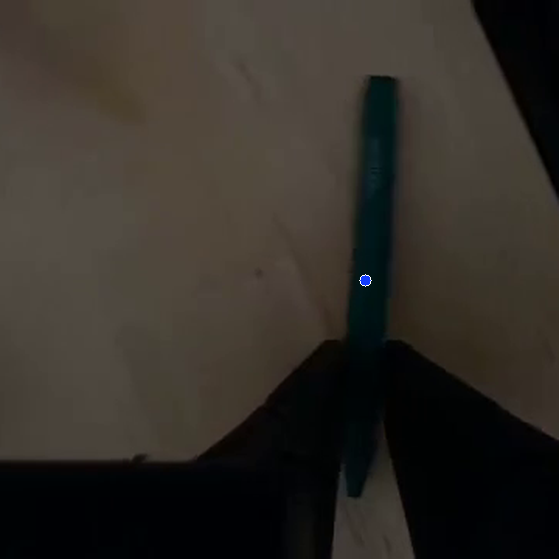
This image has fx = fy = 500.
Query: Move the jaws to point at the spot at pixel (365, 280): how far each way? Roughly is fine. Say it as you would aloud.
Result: two millimetres left, then twenty-two millimetres up
